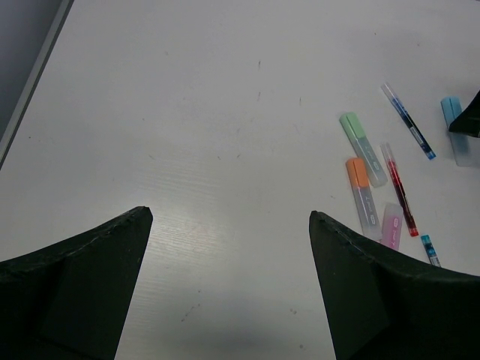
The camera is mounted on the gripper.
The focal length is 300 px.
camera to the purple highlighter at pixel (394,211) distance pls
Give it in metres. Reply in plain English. Somewhere near 0.413 meters.
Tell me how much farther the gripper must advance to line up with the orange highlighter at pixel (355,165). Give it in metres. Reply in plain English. Looks like 0.202 meters.
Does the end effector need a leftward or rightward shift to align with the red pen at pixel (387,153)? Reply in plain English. The answer is right.
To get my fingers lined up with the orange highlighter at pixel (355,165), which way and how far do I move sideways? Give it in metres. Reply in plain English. 0.168 meters to the right, roughly.
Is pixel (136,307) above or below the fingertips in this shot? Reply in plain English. Pixel (136,307) appears below the fingertips in the shot.
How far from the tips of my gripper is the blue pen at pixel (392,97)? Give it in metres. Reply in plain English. roughly 0.436 meters
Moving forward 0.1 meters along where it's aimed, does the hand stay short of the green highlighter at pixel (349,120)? Yep.
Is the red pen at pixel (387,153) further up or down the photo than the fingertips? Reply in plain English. The red pen at pixel (387,153) is further up in the photo.
